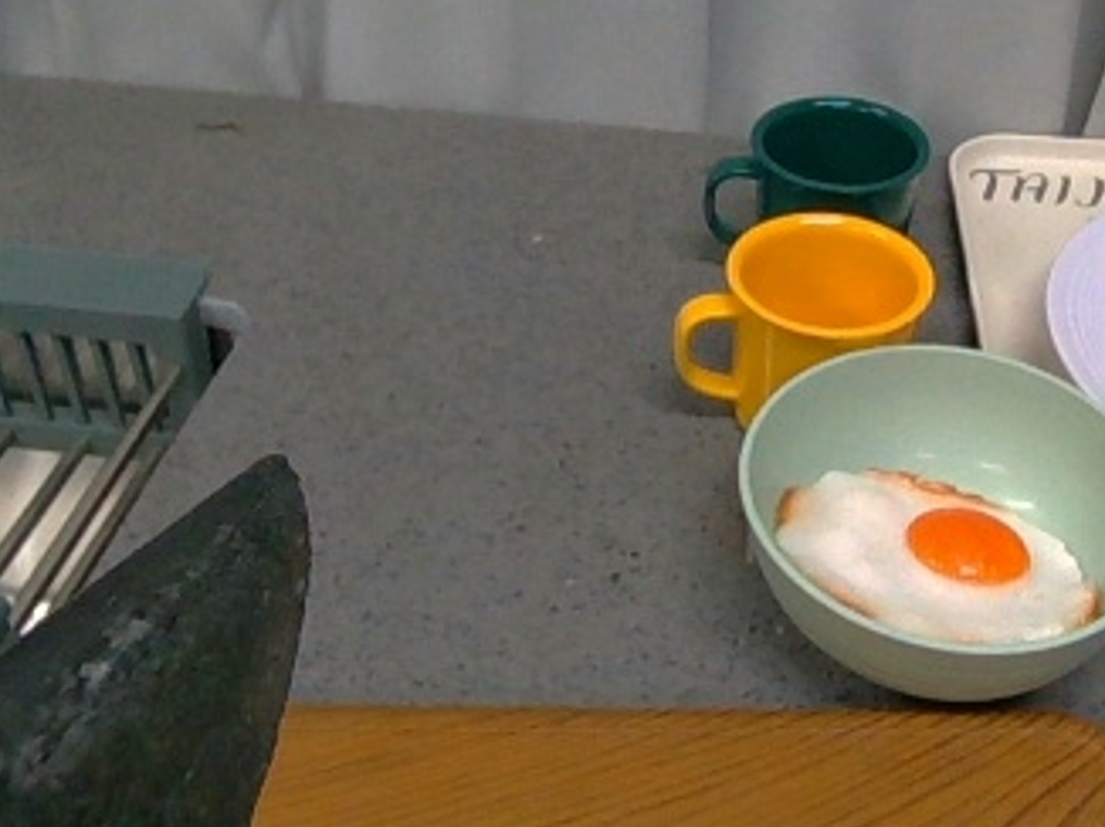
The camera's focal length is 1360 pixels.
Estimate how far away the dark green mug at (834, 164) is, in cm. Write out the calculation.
Real size ~ 9.3 cm
Opposite edges: (710, 174), (926, 157)
Apparent size = sqrt((926 - 710)**2 + (174 - 157)**2) = 217 px
Depth = focal length * real size / apparent size = 1360 * 9.3 / 217 = 58.3 cm
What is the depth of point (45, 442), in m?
0.59
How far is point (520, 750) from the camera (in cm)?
38.4
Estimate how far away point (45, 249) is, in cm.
59.5
